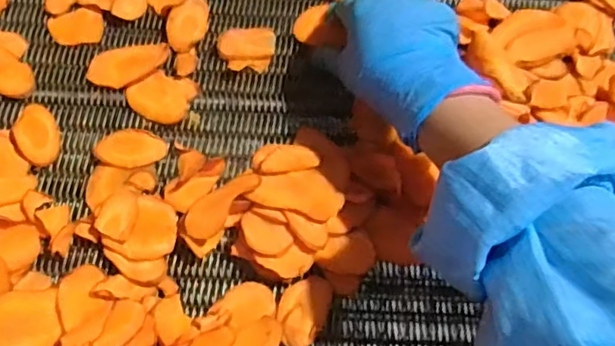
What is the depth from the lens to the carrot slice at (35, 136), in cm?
43.2
